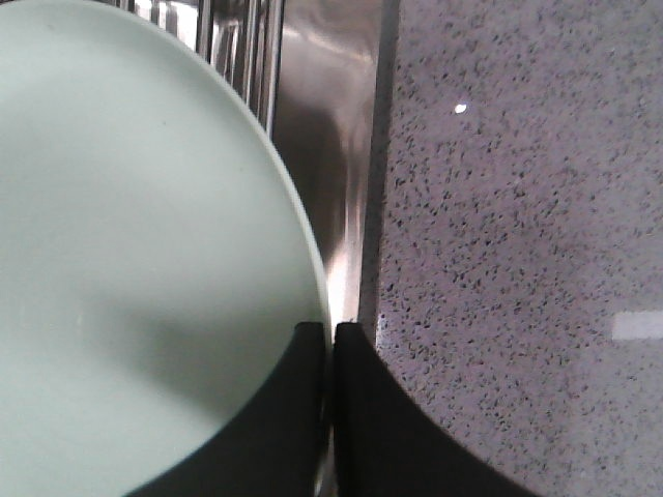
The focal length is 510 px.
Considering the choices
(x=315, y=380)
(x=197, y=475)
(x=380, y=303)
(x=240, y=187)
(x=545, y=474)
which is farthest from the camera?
(x=545, y=474)

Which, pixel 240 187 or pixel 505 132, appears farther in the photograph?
pixel 505 132

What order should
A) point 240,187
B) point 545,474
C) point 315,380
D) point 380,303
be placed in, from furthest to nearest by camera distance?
point 545,474 → point 380,303 → point 240,187 → point 315,380

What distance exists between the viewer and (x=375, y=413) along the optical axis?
80mm

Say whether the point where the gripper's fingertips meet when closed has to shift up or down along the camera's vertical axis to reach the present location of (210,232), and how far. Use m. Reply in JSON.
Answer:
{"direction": "up", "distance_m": 0.031}

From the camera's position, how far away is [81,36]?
5.48 inches

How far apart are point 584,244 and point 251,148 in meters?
0.20

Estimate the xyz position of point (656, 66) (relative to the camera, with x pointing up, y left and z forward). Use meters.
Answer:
(0.091, -0.175, 0.278)

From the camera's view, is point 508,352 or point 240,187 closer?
point 240,187

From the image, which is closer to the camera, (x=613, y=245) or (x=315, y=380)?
(x=315, y=380)

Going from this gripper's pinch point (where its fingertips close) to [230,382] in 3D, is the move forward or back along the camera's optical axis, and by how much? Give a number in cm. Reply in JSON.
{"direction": "forward", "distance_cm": 3.1}

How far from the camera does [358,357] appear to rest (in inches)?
3.91

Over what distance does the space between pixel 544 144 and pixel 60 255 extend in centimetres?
20.9

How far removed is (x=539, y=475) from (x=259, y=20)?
0.857ft

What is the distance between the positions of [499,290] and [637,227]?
0.319 ft

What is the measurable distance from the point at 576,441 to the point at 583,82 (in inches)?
7.14

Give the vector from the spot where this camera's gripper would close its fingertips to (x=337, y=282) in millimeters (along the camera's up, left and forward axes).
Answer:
(10, -4, 99)

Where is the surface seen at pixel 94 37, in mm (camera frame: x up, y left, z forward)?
(52, 61, 137)

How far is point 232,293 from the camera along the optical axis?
0.493 ft

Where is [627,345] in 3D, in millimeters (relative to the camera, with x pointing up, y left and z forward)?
(-58, -160, 280)

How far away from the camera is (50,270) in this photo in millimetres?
164

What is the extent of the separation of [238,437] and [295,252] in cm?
6.5

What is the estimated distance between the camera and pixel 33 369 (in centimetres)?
16.3

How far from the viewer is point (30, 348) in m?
0.16

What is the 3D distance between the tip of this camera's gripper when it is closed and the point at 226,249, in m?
0.05

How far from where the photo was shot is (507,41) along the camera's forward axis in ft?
0.77

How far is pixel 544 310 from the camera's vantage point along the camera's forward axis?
0.829ft
